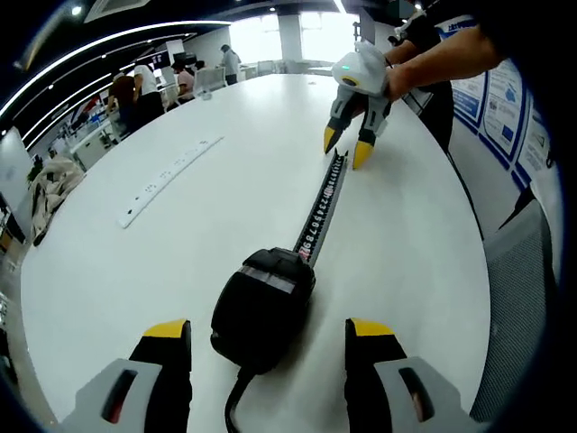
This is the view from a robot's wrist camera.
> How much deeper does pixel [192, 366] sit in the image than the case located at [263, 308]?
Around 4.1 cm, I think.
> Let me check the distance from the blade located at [324, 203] to the case located at [263, 308].
Looks like 17.1 cm.
> In this picture, how far from the camera is the blade located at [324, 203]?
23.1 cm, roughly.
